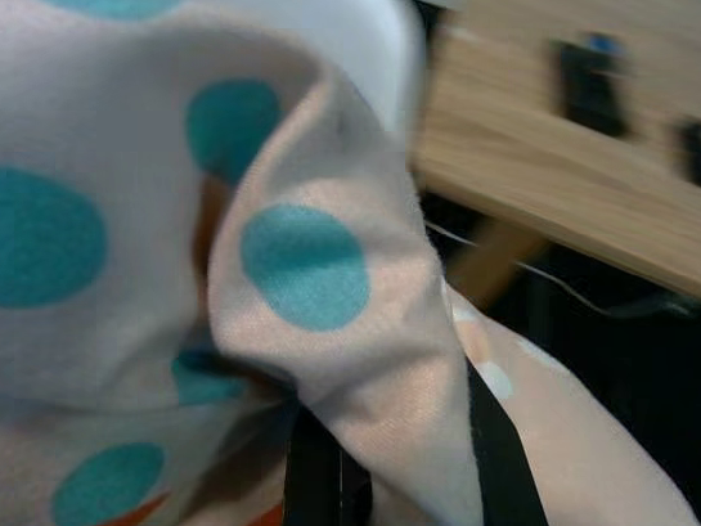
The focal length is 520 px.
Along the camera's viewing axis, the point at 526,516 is 2.5 in out.
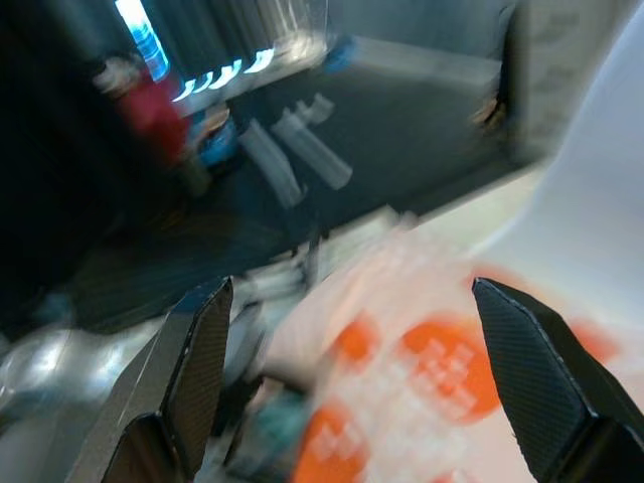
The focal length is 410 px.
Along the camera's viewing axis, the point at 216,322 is 3.7 in out.
